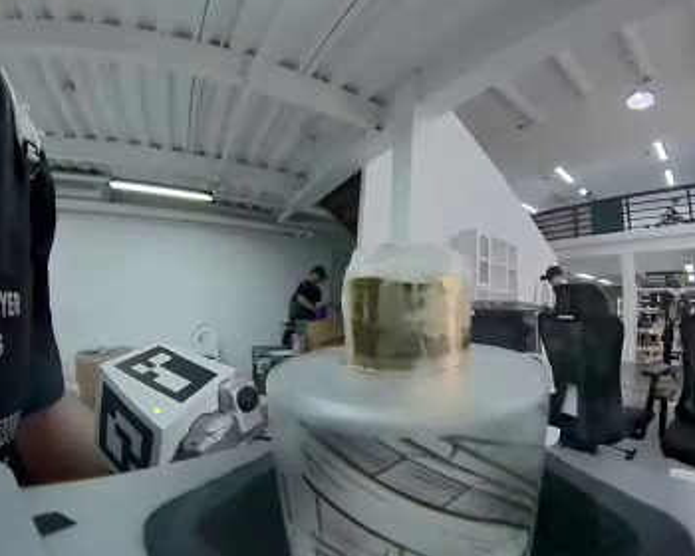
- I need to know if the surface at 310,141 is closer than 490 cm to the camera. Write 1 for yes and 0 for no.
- 1
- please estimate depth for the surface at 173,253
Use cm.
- Around 449 cm.
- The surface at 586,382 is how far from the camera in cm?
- The depth is 110 cm.
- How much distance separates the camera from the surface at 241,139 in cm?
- 298 cm, roughly.
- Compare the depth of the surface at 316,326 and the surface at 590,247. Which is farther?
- Looks like the surface at 590,247.
